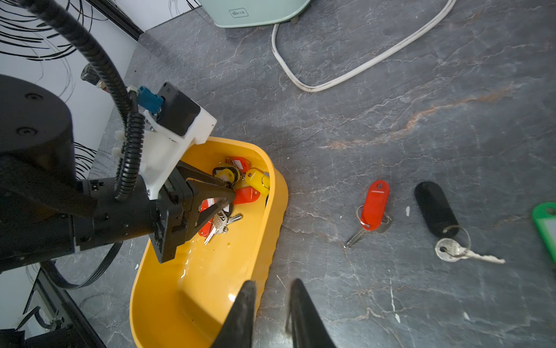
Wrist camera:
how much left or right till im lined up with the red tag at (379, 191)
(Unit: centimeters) 10.6 cm to the right.
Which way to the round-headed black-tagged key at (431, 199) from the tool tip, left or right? That's right.
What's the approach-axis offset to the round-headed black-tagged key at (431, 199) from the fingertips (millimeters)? Approximately 88 mm.
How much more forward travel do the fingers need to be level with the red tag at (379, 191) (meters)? 0.104 m.
